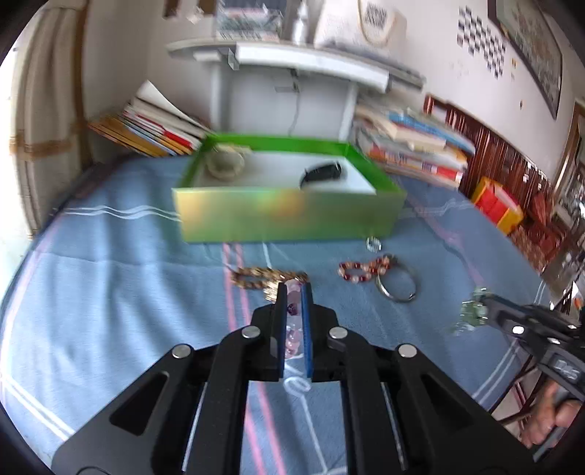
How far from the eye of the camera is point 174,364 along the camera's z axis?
0.190ft

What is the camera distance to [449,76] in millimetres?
525

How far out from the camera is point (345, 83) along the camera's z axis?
507 millimetres

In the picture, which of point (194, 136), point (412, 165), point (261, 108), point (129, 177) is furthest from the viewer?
point (261, 108)

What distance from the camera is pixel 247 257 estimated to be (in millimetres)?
246

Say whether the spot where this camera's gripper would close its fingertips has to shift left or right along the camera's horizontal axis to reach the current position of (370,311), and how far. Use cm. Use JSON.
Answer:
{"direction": "right", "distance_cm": 8.0}

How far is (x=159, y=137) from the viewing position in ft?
1.267

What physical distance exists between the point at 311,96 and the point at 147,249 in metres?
0.553

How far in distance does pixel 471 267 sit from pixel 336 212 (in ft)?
0.836

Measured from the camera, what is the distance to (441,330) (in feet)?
0.630

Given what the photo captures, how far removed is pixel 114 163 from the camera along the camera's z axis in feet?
1.262

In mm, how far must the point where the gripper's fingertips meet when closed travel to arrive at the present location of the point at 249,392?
92

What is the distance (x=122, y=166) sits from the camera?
0.376 metres

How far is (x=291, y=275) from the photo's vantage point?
8.34 inches

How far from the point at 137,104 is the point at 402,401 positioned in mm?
500

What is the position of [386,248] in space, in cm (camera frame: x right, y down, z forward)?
(12.8, 2.2, 28.8)

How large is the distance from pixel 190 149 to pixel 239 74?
9.73 inches

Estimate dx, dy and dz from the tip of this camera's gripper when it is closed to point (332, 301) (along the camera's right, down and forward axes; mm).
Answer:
(41, 35, 84)

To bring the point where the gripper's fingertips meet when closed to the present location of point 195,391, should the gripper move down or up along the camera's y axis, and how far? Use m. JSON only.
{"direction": "down", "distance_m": 0.022}

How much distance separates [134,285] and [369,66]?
1.439 feet

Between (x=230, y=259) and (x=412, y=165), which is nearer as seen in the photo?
(x=230, y=259)

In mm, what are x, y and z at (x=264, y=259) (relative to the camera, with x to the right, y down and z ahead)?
(-30, 31, 247)

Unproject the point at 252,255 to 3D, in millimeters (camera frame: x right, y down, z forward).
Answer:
(-45, 27, 249)

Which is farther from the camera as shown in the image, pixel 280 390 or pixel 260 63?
pixel 260 63

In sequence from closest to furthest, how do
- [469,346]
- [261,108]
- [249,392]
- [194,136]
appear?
1. [249,392]
2. [469,346]
3. [194,136]
4. [261,108]

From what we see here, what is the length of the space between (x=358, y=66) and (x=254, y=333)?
371 millimetres

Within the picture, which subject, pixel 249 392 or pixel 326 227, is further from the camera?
pixel 326 227
